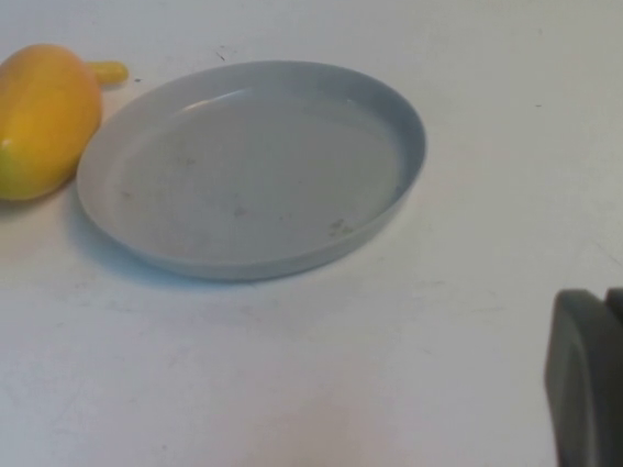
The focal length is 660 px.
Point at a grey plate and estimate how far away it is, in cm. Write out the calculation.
Pixel: (252, 165)
Edge pixels: (80, 204), (425, 139)
Span in the image = √((425 - 80)² + (204 - 139)²) = 351 px
True span ≈ 18.1 cm
Depth = focal length · true span / span in the image = 660 · 18.1 / 351 = 34.0 cm
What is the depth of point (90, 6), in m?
0.531
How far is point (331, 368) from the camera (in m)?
0.270
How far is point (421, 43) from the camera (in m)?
0.474
